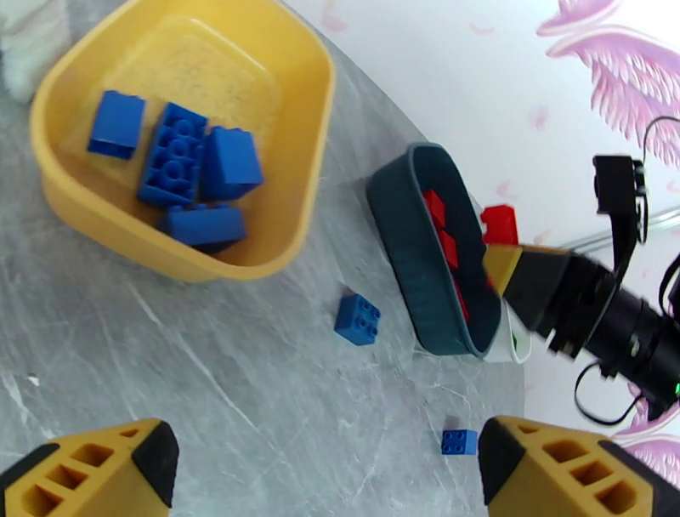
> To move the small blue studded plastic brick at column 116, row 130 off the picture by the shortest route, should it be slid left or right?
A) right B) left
B
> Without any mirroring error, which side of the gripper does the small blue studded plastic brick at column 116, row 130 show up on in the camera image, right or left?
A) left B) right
A
